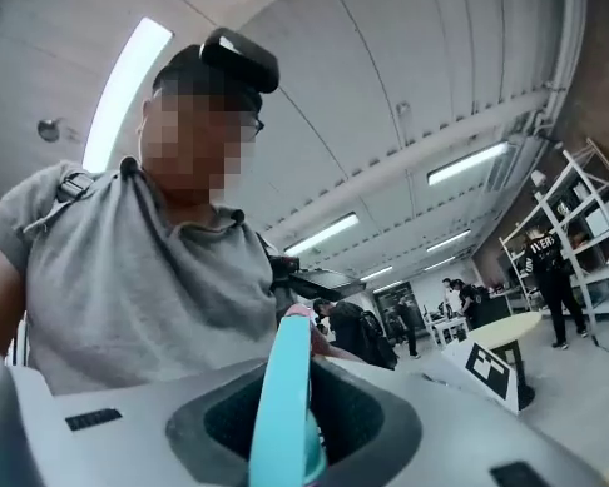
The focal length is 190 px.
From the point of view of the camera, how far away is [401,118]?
1692 mm

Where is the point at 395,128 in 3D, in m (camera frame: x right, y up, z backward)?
(0.958, 1.239, -1.795)

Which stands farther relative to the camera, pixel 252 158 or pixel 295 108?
pixel 252 158

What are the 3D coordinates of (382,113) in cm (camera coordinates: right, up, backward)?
(75.7, 127.9, -162.7)

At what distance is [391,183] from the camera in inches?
97.08

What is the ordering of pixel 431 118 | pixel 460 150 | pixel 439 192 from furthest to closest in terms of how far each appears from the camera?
pixel 439 192
pixel 460 150
pixel 431 118

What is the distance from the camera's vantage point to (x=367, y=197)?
268.1 centimetres

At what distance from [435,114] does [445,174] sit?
0.682 meters

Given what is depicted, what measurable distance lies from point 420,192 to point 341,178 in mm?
1474

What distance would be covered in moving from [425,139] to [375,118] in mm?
740

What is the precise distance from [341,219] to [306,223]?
0.531 metres

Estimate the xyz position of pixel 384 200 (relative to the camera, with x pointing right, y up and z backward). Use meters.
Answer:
(1.231, 0.676, -2.841)

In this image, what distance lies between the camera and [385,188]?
8.432 feet

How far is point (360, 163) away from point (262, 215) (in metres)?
1.438

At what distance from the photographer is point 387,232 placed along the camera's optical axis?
12.246 feet

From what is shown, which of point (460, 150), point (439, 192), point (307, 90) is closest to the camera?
point (307, 90)

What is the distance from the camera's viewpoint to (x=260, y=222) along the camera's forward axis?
8.985ft

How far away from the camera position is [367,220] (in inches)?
127.93

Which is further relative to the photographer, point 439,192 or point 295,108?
point 439,192

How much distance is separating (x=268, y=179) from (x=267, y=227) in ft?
3.033

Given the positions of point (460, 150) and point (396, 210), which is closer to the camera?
point (460, 150)

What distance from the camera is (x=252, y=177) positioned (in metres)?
2.009

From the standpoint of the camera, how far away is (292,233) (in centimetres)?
285.4
